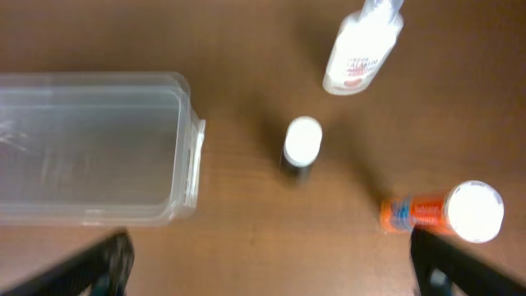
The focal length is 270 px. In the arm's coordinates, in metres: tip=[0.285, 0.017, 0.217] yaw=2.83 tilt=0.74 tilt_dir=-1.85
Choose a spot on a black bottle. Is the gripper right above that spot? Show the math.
Black bottle: at (302, 143)
Going straight down, the gripper lands at: (268, 237)
Gap right in the picture ~ 0.030 m
Gap up in the picture ~ 0.077 m
Picture right, in the arm's axes = (cos(yaw), sin(yaw)) = (cos(2.83), sin(2.83)) = (-0.952, 0.307)
Picture up, in the arm's axes = (-sin(yaw), cos(yaw)) = (-0.307, -0.952)
Move = gap right * picture right + gap up * picture up = 0.030 * (-0.952, 0.307) + 0.077 * (-0.307, -0.952) = (-0.052, -0.064) m
Goal = tip + move = (0.285, 0.017) + (-0.052, -0.064) = (0.233, -0.047) m
Length of the move = sqrt((-0.052)**2 + (-0.064)**2) = 0.082 m
Lined up (within 0.02 m)? 0.082 >= 0.02, so no
